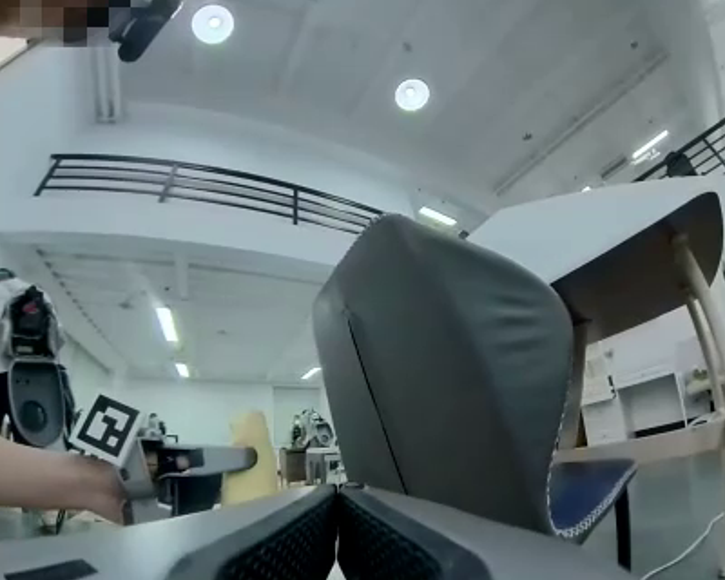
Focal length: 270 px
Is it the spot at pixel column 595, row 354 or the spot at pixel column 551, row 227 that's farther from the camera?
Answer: spot at pixel column 551, row 227
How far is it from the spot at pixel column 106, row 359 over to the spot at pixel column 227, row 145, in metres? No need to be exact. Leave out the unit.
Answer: 5.1
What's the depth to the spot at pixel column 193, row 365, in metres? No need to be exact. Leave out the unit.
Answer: 5.6
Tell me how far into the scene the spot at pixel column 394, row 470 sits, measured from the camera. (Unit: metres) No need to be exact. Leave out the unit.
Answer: 0.3
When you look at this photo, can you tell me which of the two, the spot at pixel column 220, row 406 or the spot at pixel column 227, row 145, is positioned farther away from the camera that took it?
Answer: spot at pixel column 220, row 406
